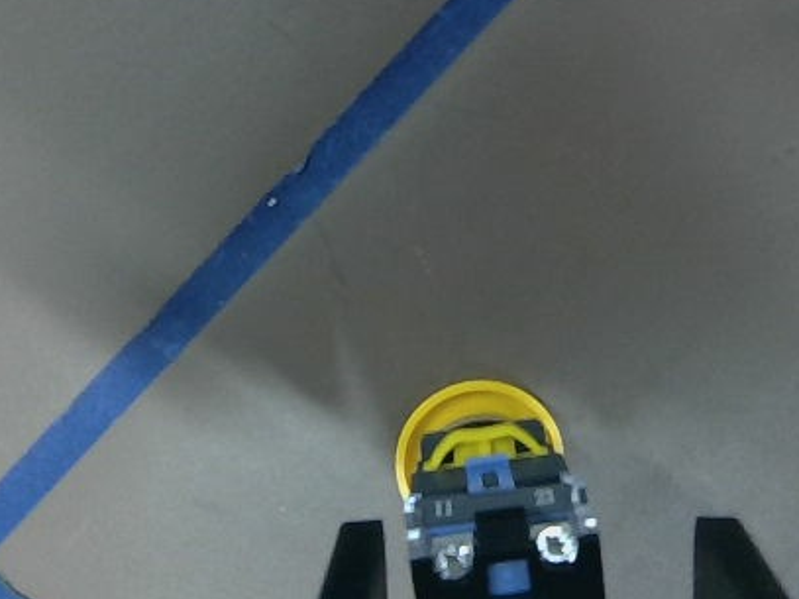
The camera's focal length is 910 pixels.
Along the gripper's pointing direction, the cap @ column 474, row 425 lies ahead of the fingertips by 32 millimeters.
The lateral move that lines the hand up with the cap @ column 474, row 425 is 11 millimeters left.
